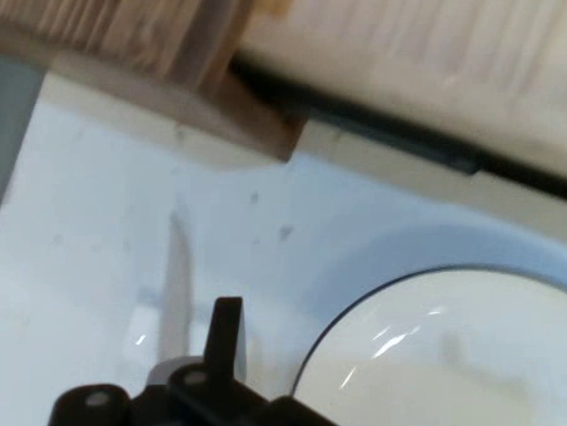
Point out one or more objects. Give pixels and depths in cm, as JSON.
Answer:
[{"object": "knife blade", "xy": [175, 272], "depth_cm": 43.6}]

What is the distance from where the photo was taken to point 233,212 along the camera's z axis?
433 mm

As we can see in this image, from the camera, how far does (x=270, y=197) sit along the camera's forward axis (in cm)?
42.8

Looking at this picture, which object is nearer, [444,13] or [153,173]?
[444,13]

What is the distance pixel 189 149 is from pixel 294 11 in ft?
0.33

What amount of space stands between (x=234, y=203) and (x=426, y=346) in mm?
133

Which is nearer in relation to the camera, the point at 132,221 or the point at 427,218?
the point at 427,218

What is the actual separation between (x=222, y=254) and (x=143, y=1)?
164 mm

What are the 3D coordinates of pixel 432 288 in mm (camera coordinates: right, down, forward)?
(72, 37, 372)

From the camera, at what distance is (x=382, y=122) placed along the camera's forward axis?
0.35 m

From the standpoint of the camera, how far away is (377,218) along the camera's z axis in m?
0.41

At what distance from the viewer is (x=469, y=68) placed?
384mm

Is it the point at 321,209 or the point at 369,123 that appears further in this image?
the point at 321,209

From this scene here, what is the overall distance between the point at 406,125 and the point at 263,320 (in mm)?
138

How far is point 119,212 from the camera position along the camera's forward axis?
45.4cm

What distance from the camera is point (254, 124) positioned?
14.47 inches

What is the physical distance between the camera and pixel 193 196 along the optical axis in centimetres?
44.2

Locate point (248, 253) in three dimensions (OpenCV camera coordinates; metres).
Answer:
(-0.020, 0.023, 0.426)
